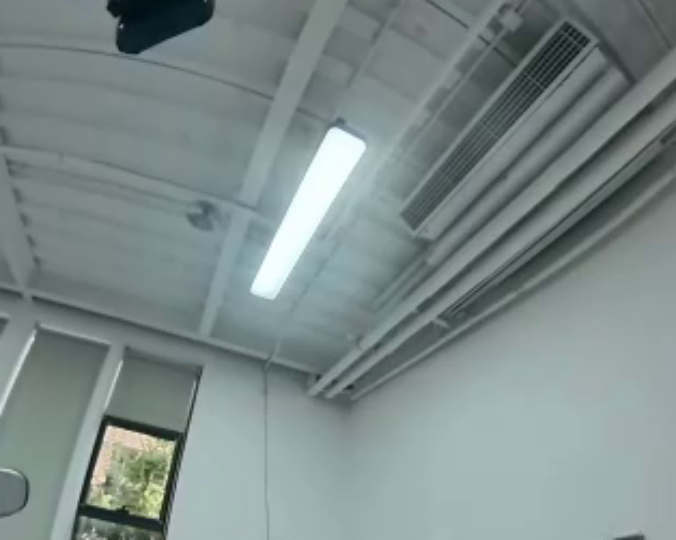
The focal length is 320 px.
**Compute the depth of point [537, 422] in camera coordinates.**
About 169.0 cm

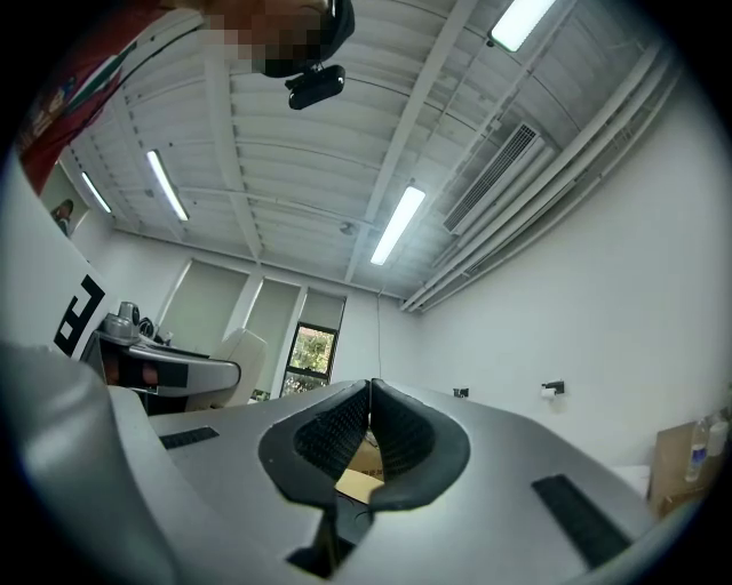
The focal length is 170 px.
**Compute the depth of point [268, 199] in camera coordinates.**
About 194.3 cm

